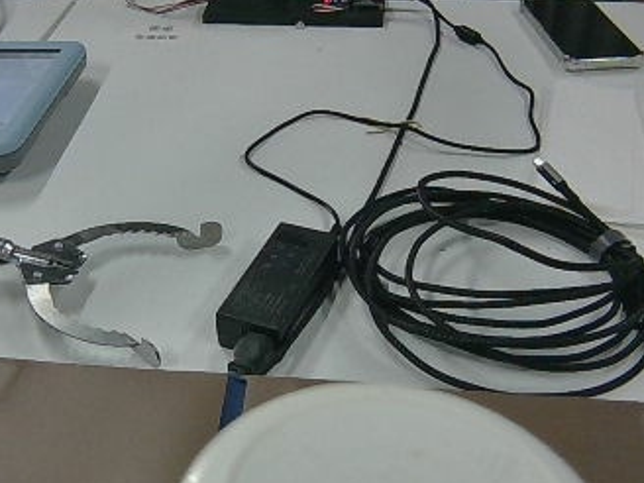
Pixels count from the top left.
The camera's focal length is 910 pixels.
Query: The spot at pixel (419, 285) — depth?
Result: 60.6 centimetres.
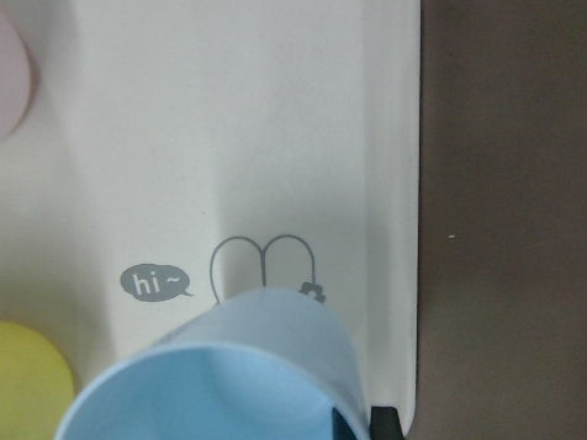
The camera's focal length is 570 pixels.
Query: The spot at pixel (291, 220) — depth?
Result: 22.0 centimetres.
